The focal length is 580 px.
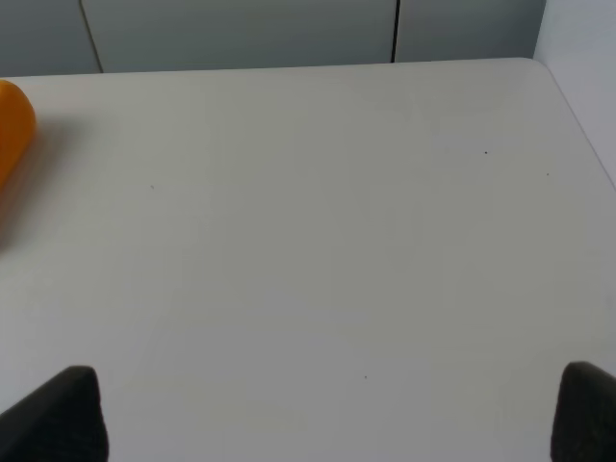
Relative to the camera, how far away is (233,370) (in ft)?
1.201

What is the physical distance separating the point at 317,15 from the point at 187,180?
0.916 ft

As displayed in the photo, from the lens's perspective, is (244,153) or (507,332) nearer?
(507,332)

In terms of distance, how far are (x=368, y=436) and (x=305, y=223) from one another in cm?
18.1

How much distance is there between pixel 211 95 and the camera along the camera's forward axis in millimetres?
585

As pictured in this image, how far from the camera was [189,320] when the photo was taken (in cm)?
39.4

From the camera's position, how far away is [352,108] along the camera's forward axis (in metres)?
0.565

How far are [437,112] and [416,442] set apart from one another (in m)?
0.330

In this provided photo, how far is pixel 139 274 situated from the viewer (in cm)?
42.5

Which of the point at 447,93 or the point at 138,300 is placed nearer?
the point at 138,300

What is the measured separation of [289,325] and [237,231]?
10.2 cm

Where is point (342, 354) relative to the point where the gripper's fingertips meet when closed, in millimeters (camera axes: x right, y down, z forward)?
(18, 46, 251)

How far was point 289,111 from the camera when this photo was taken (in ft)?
1.851

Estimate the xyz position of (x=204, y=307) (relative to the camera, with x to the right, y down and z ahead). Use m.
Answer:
(-0.070, 0.050, 0.402)

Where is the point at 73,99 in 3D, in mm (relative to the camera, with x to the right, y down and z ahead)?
(-233, -136, 588)

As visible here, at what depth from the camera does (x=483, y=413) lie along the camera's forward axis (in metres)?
0.340

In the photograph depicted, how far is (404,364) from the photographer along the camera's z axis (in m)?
0.365

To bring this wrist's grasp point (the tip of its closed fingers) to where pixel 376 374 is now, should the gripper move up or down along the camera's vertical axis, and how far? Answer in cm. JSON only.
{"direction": "down", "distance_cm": 5.6}

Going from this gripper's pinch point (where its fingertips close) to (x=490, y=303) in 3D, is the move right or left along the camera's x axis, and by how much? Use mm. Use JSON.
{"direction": "right", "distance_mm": 121}

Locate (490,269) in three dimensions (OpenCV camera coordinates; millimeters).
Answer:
(133, 24, 419)

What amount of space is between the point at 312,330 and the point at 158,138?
0.260 m

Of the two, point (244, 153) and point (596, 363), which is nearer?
point (596, 363)

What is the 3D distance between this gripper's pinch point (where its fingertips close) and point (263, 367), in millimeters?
254

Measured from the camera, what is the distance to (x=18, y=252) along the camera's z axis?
44.7 centimetres

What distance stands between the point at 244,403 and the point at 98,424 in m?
0.241
